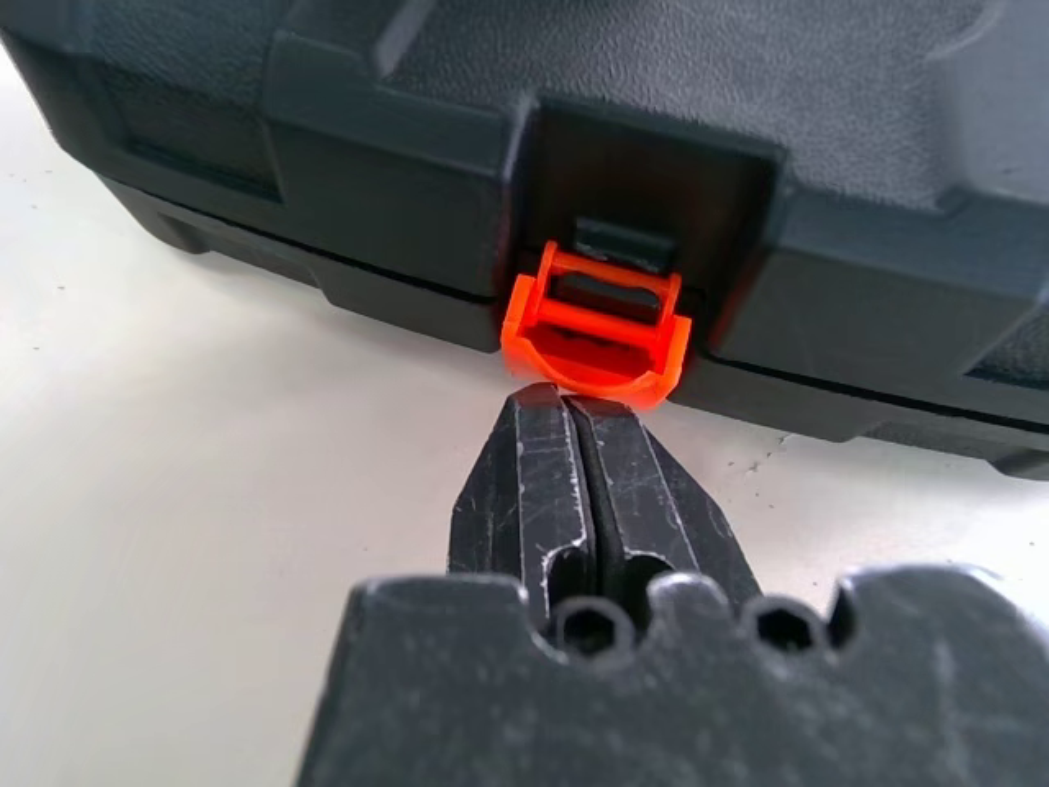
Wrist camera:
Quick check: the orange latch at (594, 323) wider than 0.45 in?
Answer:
yes
